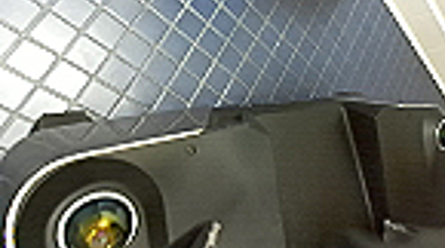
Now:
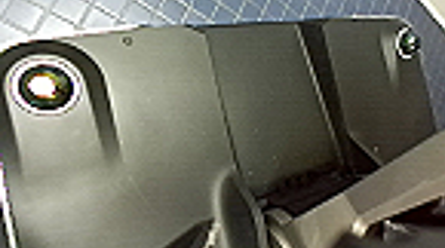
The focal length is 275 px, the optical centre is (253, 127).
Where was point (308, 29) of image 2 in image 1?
[358, 116]
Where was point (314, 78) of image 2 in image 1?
[357, 166]
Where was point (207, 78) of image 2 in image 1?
[269, 186]
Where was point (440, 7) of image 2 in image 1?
[439, 69]
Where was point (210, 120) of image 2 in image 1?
[270, 238]
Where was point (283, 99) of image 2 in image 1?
[330, 193]
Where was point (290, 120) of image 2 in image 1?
[335, 217]
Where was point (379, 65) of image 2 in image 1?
[420, 157]
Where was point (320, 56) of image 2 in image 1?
[368, 146]
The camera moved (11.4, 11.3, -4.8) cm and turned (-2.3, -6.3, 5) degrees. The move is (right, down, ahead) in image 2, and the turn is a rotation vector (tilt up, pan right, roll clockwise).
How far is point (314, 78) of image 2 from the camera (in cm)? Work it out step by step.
In image 1: (357, 166)
Lens distortion: small
Corrected for the turn = (357, 166) rotated by (2.3, 6.3, -5) degrees = (395, 146)
Disparity in x = 395 - 314 = 81 px
Pixels from centre = 395 - 253 = 142 px
Depth = (focal length * move right - pixels from centre * move ahead) / disparity = (275 * 11.4 - 142 * (-4.8)) / 81 = (3135 - (-681.6)) / 81 = 3816.6 / 81 = 47.1 cm
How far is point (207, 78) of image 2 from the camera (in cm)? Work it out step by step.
In image 1: (269, 186)
Lens distortion: small
Corrected for the turn = (269, 186) rotated by (2.3, 6.3, -5) degrees = (304, 172)
Disparity in x = 304 - 207 = 97 px
Pixels from centre = 304 - 253 = 51 px
Depth = (focal length * move right - pixels from centre * move ahead) / disparity = (275 * 11.4 - 51 * (-4.8)) / 97 = (3135 - (-244.8)) / 97 = 3379.8 / 97 = 34.8 cm
